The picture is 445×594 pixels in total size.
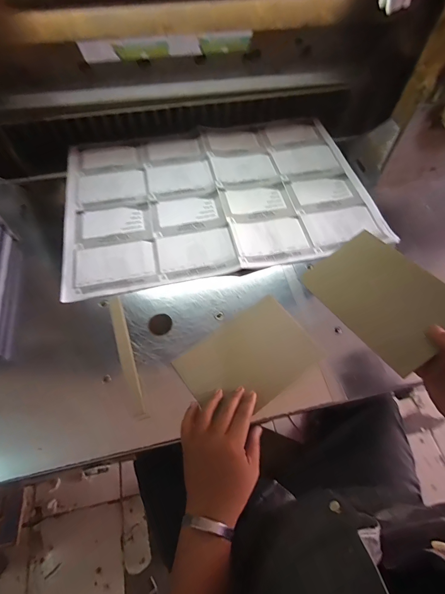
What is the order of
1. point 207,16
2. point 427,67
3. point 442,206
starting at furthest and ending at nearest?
point 442,206
point 427,67
point 207,16

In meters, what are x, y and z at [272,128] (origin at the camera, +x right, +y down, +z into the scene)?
(0.127, -0.424, 0.781)

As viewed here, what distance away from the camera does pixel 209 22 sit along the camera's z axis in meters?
0.477

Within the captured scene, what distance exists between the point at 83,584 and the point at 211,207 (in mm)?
1147

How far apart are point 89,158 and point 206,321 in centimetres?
49.6

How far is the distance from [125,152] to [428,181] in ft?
2.291

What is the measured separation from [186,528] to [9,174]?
0.763 meters

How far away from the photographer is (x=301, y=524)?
377 millimetres

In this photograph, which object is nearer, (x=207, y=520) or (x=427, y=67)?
(x=207, y=520)

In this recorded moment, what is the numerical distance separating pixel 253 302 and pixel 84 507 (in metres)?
1.014

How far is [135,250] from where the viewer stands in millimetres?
605

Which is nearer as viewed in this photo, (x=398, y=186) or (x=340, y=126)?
(x=398, y=186)

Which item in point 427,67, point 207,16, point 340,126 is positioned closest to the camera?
point 207,16

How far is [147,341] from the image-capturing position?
51.5cm

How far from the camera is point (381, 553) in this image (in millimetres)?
251

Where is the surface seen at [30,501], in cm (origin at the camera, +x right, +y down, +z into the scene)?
(-62.9, 67.1, 102.9)

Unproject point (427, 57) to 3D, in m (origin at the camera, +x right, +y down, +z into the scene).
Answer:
(0.369, -0.430, 0.553)

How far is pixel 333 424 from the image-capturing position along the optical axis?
565mm

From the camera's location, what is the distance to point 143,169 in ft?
2.328

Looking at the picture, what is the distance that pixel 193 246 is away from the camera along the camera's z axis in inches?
23.91

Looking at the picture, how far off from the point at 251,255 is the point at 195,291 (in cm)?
12.9

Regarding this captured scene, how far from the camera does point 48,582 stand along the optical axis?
3.066ft

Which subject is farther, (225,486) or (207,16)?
(207,16)
